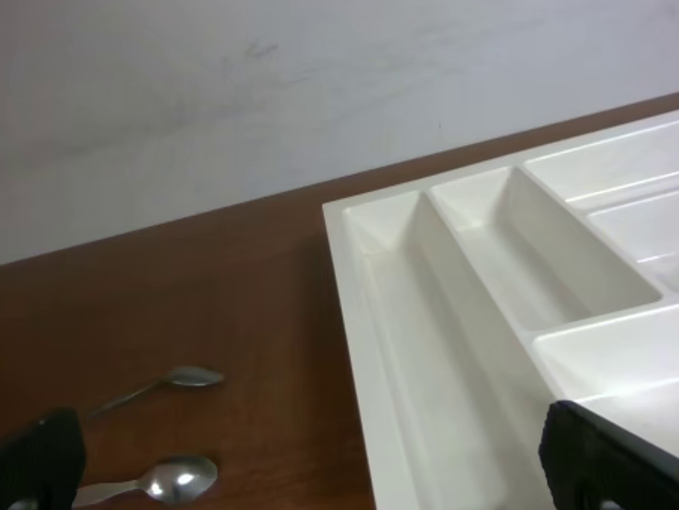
How far does the surface at <278, 497> lie from the point of view of this shot, in mm?
Answer: 266 millimeters
Quick one: depth of the surface at <66, 479>, in mm?
Answer: 87 millimeters
In terms of distance from the camera, does the surface at <340, 134> exceed the surface at <170, 345>?
Answer: yep
closest to cam between the surface at <128, 414> and the surface at <50, 108>?
Answer: the surface at <128, 414>
